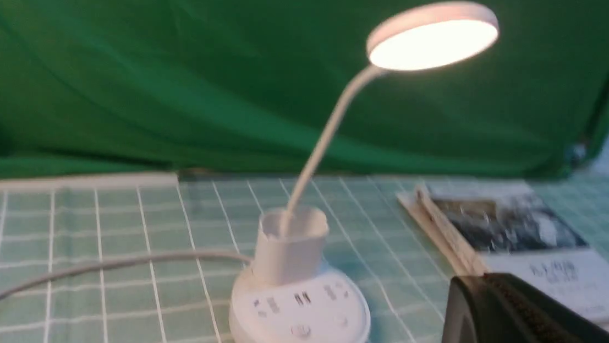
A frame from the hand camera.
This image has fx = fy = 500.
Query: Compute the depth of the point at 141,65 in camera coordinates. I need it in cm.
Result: About 55.8 cm.
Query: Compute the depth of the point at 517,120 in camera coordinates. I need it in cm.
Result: About 73.3 cm.
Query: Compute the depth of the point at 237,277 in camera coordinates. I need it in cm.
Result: About 45.6 cm.
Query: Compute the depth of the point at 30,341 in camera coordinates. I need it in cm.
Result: About 39.1 cm.
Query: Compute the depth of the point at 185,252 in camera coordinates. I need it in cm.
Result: About 49.8 cm.
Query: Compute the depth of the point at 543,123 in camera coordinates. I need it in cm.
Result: About 74.5 cm.
